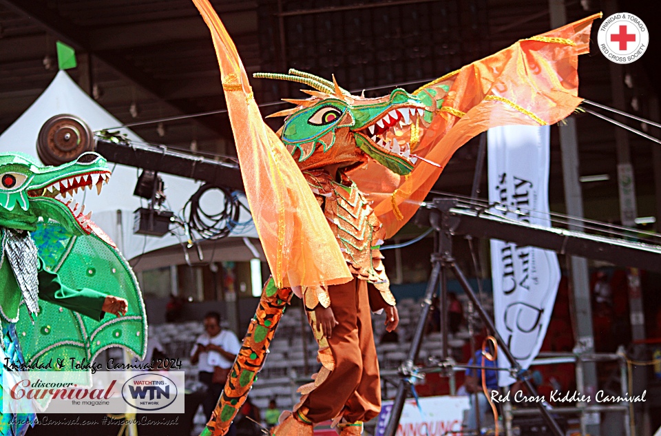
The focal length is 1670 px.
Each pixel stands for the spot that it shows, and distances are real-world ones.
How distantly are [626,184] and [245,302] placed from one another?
4457mm

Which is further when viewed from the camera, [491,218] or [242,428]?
[242,428]

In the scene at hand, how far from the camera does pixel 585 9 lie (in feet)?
51.5

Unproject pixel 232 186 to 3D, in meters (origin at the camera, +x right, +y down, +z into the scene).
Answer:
(-0.61, -0.20, 10.38)

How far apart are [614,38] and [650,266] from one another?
4.43ft

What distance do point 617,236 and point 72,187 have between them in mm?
15410

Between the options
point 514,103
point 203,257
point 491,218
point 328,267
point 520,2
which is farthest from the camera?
point 520,2

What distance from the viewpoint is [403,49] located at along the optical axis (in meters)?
14.1

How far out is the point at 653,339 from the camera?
1886 centimetres

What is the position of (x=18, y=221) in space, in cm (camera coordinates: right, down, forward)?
(-119, 1, 634)

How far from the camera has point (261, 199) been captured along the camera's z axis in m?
6.35

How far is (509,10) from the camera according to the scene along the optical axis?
1597cm

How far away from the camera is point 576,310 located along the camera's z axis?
608 inches

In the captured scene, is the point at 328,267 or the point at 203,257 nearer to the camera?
the point at 328,267

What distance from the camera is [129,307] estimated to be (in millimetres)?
7453

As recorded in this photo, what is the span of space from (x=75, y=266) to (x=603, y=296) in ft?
45.5

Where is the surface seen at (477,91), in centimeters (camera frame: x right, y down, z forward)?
(71, -61, 800)

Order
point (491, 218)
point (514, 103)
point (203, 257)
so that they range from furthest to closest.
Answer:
point (203, 257) > point (491, 218) > point (514, 103)

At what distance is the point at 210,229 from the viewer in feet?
38.4

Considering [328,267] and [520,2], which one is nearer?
[328,267]

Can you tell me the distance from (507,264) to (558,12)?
3.41m

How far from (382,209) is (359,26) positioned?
619cm

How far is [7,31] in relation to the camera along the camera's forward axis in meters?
15.9
